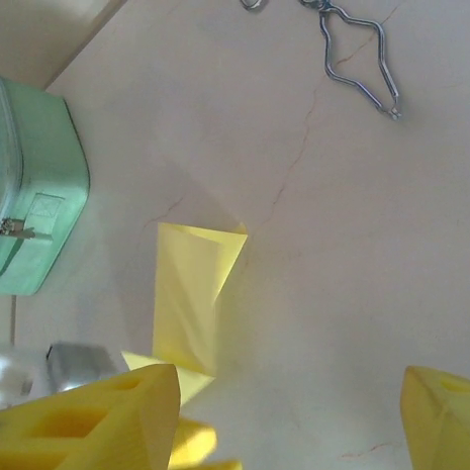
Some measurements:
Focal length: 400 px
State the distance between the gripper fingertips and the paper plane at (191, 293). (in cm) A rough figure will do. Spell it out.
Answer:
Twenty-six centimetres.
